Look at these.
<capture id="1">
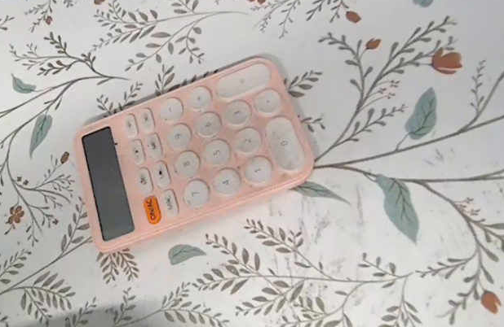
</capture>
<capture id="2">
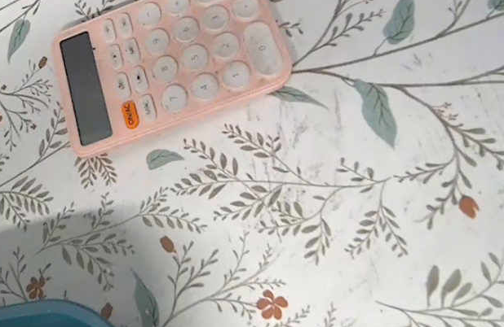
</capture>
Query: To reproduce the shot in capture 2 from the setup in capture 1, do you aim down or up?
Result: down
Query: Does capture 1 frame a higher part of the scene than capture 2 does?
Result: yes
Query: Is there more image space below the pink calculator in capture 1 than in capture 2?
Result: no
